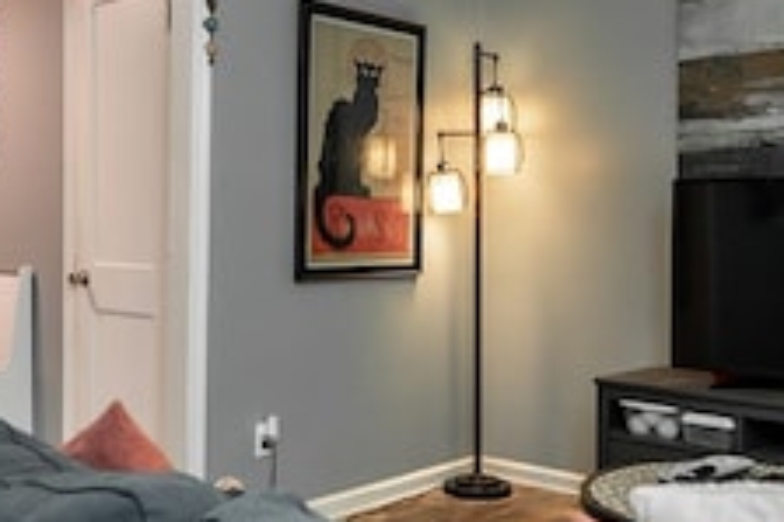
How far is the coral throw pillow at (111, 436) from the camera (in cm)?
177.0
